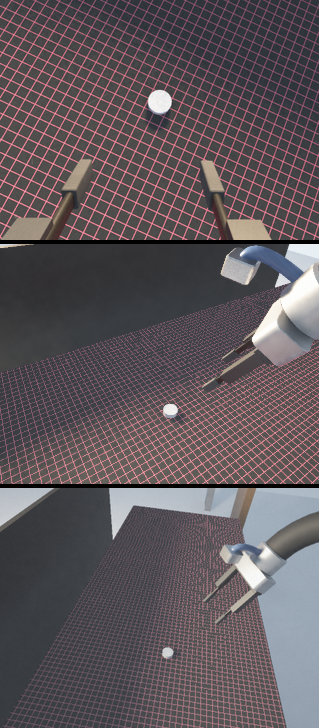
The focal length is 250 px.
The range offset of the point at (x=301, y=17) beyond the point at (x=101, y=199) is 7.5 cm.
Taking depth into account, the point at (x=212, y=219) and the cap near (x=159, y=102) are 17.2 cm apart.
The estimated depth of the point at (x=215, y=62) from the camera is 37.5 cm.
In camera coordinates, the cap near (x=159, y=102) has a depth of 34.4 cm.
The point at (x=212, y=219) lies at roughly 33.2 cm from the camera.
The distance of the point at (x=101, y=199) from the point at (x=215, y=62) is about 25.2 cm.
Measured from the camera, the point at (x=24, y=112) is 33.9 cm away.
